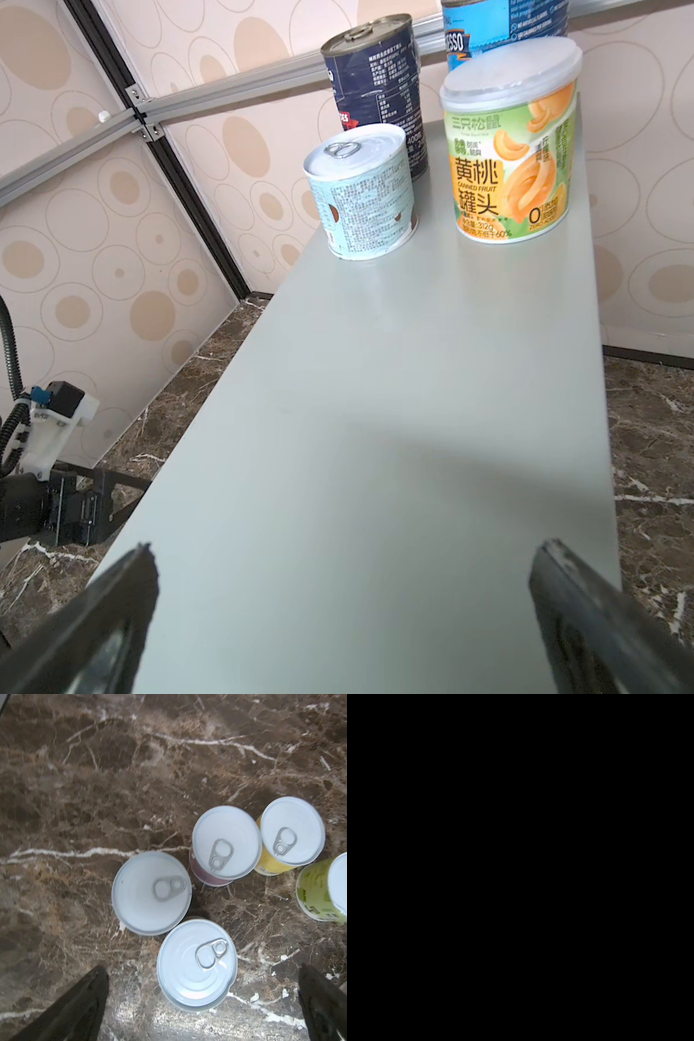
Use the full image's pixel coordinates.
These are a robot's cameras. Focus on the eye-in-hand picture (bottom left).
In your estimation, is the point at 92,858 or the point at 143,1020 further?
the point at 92,858

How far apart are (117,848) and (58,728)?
0.186 meters

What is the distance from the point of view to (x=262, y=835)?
0.196 m

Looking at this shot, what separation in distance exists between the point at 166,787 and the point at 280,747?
0.624ft

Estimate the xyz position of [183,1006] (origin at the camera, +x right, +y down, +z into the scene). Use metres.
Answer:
(0.011, 0.116, 0.175)

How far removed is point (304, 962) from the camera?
0.228m

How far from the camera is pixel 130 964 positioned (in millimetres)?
240

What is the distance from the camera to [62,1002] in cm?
7.7

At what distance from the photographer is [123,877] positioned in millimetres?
197

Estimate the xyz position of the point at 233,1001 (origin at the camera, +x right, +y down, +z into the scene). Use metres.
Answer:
(0.073, 0.150, 0.226)

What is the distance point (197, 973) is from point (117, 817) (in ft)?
0.670

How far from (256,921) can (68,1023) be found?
220 mm

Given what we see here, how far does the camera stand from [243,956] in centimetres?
23.3

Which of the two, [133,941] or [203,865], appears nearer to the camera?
[203,865]

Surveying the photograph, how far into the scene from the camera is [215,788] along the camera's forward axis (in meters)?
0.275

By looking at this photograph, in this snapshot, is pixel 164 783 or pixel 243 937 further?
pixel 164 783

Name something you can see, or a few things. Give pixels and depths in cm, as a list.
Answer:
- yellow can [269,865]: 21.4 cm

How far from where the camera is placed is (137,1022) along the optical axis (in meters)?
0.229
